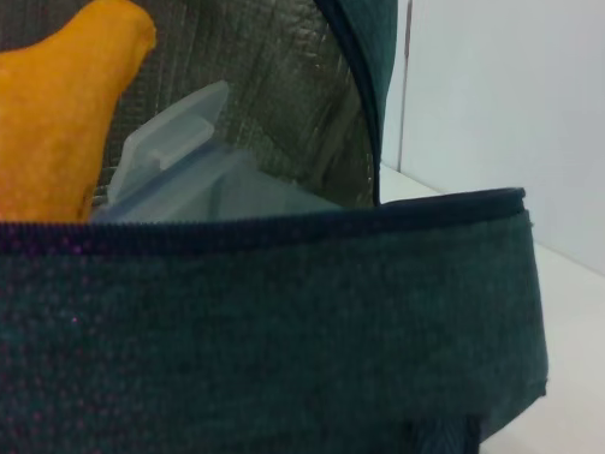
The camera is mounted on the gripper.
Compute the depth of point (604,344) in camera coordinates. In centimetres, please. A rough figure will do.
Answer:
43 centimeters.
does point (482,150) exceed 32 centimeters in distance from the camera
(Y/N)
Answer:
Y.
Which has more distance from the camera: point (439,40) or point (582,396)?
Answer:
Point (439,40).
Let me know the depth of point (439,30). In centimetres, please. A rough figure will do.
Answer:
55 centimeters.
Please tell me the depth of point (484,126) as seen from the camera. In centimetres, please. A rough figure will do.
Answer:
54 centimeters.
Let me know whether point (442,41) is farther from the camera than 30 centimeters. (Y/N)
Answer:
Y.
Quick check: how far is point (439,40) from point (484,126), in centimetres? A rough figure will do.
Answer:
8 centimeters.
